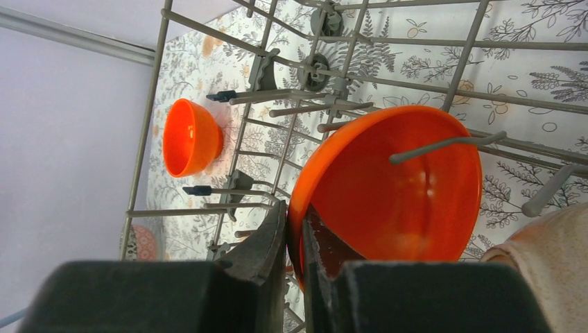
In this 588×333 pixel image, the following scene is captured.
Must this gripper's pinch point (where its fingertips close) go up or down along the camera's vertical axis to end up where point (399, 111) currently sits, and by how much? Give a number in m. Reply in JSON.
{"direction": "up", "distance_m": 0.043}

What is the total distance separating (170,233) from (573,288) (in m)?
0.593

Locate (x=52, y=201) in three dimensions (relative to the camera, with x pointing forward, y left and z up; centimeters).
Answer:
(60.8, 50.1, -6.5)

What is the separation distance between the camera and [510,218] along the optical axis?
18.5 cm

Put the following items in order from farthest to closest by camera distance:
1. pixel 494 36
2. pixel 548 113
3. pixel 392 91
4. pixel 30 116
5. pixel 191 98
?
pixel 30 116, pixel 191 98, pixel 392 91, pixel 494 36, pixel 548 113

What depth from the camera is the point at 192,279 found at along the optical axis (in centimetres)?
3.3

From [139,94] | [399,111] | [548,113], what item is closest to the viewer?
[399,111]

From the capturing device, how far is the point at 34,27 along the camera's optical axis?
0.550 m

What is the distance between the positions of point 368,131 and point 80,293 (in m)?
0.134

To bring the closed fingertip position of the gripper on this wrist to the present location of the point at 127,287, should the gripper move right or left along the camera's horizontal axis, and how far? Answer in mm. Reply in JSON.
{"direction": "left", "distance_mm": 18}

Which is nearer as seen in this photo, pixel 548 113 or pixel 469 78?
pixel 548 113

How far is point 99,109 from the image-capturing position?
0.644 m

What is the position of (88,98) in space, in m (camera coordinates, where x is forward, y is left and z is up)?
(0.630, 0.442, 0.151)

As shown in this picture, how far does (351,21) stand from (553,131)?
0.617ft

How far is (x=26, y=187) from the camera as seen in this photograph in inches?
22.84

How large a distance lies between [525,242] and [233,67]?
0.414 meters

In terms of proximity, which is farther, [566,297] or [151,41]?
[151,41]

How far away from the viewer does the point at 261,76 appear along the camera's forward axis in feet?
0.821

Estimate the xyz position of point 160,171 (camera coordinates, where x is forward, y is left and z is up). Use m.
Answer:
(0.624, 0.285, -0.002)

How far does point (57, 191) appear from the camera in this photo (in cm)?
61.3

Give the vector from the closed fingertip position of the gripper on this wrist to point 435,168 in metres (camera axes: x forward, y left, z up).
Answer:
(0.019, -0.079, 0.019)

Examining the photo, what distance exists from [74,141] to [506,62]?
29.08 inches

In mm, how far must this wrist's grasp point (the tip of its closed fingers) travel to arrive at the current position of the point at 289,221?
32

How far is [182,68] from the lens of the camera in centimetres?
56.7

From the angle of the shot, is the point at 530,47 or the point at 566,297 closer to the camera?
the point at 566,297

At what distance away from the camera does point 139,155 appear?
0.221 metres

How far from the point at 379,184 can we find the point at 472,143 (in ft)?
0.170
